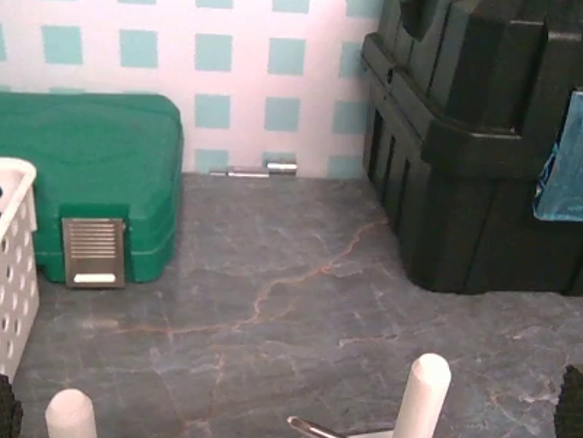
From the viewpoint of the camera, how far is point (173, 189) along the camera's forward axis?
0.381m

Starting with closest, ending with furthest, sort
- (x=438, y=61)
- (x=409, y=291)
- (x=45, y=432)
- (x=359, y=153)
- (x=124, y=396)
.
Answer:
(x=45, y=432) → (x=124, y=396) → (x=438, y=61) → (x=409, y=291) → (x=359, y=153)

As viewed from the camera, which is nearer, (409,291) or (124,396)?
(124,396)

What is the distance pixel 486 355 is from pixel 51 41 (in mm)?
398

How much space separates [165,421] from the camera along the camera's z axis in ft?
0.867

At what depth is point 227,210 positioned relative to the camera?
445mm

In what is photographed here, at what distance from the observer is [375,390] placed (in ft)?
0.952

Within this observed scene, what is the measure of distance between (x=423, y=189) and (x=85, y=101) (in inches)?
11.42

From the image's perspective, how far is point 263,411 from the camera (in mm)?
274

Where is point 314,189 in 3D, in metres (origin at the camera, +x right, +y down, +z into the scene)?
(0.020, -0.025, 0.485)

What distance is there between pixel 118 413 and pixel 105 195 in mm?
134

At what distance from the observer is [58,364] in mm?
291

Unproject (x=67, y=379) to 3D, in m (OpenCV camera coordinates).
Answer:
(-0.112, 0.080, 0.282)

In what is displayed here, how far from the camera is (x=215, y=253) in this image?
390 millimetres

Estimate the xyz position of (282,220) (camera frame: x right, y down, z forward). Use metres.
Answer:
(-0.007, 0.001, 0.436)

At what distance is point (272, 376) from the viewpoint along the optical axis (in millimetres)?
294

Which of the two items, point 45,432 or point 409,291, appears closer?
point 45,432

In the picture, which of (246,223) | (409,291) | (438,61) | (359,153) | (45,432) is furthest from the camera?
(359,153)

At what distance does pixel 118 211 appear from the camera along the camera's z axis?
1.084ft

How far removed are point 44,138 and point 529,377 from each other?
13.98 inches

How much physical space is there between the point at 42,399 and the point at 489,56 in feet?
0.918

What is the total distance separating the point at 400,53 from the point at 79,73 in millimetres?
264

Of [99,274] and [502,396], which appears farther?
[99,274]
